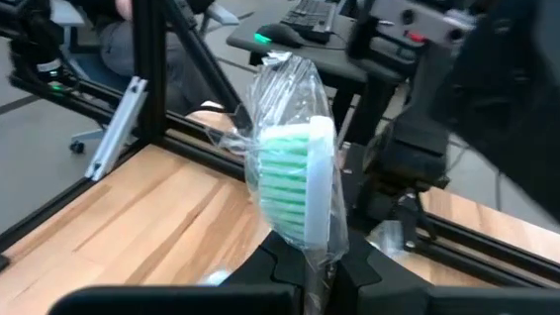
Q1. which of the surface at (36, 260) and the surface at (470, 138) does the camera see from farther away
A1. the surface at (36, 260)

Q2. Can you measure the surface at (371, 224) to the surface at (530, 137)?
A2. 0.38 meters

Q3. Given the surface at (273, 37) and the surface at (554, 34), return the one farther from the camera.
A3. the surface at (273, 37)

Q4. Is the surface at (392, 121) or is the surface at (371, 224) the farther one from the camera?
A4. the surface at (371, 224)

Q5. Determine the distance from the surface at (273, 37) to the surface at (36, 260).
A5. 0.67 meters

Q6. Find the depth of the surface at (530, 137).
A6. 0.08 meters

